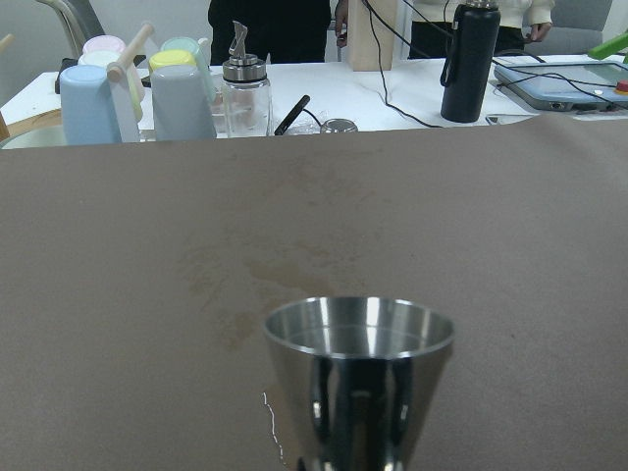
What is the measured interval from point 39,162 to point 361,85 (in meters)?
0.71

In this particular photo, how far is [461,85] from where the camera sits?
797 millimetres

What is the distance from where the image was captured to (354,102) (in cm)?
91.6

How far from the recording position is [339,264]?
33.3cm

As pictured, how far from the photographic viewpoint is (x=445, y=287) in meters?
0.31

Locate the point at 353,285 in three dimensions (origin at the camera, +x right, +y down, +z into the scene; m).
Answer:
(0.027, 0.032, 0.315)

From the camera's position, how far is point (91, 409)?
235 mm

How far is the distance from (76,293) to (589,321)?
33.4cm

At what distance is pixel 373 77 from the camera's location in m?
1.06

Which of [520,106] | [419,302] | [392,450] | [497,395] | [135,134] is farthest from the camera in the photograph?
[520,106]

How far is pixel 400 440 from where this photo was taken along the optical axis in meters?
0.19

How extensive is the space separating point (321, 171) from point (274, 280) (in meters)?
0.17

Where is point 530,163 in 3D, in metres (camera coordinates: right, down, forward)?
(0.220, -0.076, 0.466)

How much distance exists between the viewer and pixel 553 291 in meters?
0.31

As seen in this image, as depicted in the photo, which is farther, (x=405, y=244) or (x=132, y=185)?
(x=132, y=185)

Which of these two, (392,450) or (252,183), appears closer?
(392,450)

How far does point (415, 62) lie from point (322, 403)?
3.735ft

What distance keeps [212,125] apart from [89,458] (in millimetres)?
427

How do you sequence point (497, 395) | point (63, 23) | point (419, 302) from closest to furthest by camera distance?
point (497, 395) → point (419, 302) → point (63, 23)

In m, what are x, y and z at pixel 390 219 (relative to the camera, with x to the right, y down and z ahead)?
(0.063, -0.016, 0.381)

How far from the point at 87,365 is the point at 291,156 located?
11.35 inches

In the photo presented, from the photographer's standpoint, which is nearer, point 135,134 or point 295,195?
point 295,195

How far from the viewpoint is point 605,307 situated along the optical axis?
0.30 m
